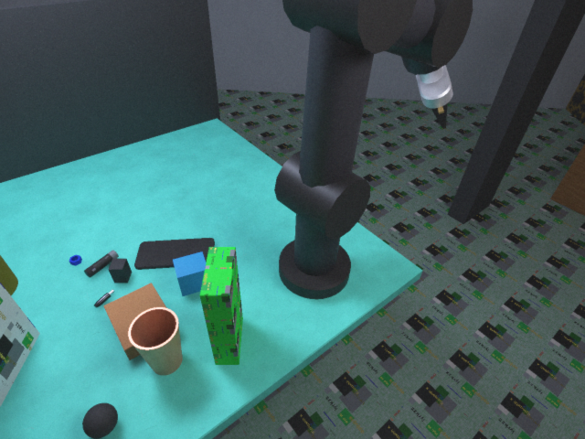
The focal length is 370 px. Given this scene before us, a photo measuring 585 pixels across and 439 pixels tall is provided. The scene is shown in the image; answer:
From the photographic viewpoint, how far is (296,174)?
57.4cm

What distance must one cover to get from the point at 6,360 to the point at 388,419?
1.161 metres

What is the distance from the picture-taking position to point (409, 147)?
268.1 centimetres

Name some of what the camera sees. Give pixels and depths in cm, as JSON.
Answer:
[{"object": "cup", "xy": [155, 334], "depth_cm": 57.3}, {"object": "ball", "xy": [100, 420], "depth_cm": 48.2}, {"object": "block", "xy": [190, 273], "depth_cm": 65.4}, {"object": "box", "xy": [222, 305], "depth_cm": 47.8}]

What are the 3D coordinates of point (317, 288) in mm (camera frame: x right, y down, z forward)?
(45, 125, 663)

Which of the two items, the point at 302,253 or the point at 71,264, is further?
the point at 71,264

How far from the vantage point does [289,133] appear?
2.782m

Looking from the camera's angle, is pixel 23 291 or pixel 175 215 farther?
pixel 175 215

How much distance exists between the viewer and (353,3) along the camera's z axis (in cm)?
36.4

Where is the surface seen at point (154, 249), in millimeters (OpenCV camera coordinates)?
(-286, 61, 758)

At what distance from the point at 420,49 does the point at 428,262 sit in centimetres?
144.0

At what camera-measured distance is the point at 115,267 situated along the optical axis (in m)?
0.678

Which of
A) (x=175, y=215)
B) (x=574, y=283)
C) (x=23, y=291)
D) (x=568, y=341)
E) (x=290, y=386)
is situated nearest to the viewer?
(x=23, y=291)

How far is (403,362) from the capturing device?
56.48 inches

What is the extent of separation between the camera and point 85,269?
70.2 centimetres

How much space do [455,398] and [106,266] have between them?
127.1 cm

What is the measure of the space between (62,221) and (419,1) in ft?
2.683

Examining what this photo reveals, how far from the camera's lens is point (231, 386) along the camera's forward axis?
56.0cm
